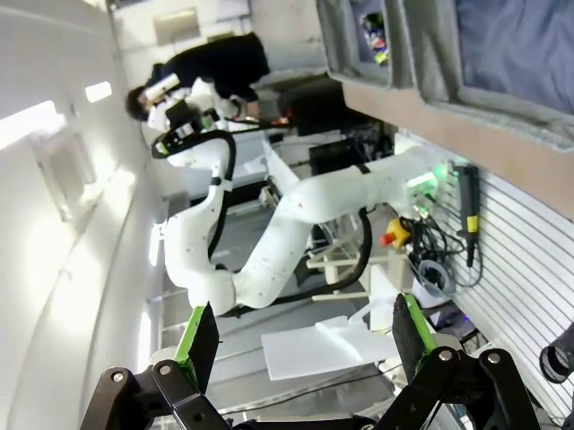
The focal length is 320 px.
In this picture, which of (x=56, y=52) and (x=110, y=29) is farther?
(x=110, y=29)

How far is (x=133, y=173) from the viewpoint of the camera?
4.13m

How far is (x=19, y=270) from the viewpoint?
4.836ft

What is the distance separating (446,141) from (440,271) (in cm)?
46.5

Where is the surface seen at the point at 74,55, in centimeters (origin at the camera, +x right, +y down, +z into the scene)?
(-232.7, -185.1, 275.9)

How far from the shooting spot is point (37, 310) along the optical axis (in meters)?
1.54

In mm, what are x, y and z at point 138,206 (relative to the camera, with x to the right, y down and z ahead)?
(-1943, -208, 4062)

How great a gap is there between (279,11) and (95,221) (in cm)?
316.1

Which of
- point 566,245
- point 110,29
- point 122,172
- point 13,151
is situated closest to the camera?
point 566,245

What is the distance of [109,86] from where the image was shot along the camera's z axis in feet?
12.66

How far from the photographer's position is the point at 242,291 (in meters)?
0.75

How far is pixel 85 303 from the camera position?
2153mm

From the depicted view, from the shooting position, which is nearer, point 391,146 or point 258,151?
point 391,146

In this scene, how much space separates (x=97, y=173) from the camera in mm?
3000

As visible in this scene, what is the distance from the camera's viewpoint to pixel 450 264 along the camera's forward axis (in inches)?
33.30

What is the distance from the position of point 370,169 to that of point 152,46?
5.10 metres

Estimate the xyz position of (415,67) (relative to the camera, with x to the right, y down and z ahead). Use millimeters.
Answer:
(193, -229, 423)

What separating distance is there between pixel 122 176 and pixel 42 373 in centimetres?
284.9

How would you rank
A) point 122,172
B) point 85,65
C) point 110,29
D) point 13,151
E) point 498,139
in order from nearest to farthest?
point 498,139, point 13,151, point 85,65, point 122,172, point 110,29

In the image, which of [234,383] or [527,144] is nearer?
[527,144]

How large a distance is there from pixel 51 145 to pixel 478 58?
9.331ft

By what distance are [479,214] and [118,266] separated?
3150 mm

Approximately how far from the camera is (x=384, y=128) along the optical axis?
2.38 metres
